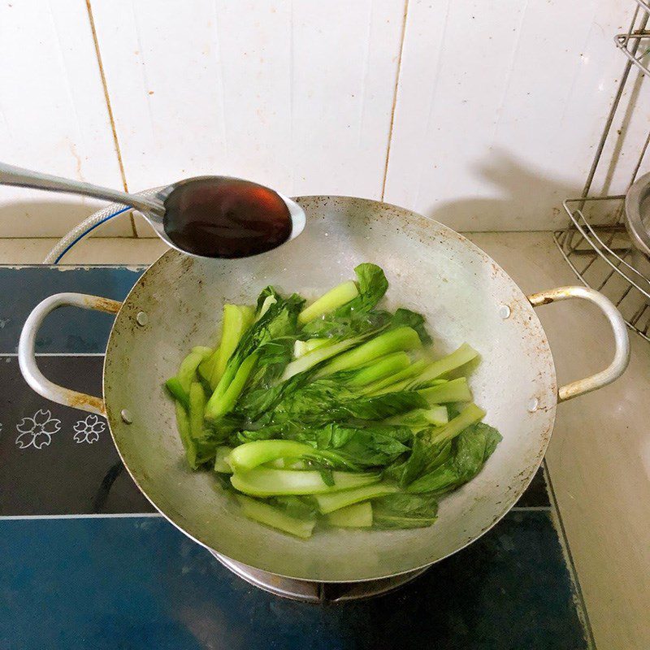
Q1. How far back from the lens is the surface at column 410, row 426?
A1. 71.7cm.

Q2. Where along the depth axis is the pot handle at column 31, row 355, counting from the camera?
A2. 63.5cm.

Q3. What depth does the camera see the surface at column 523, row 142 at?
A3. 86.9cm.

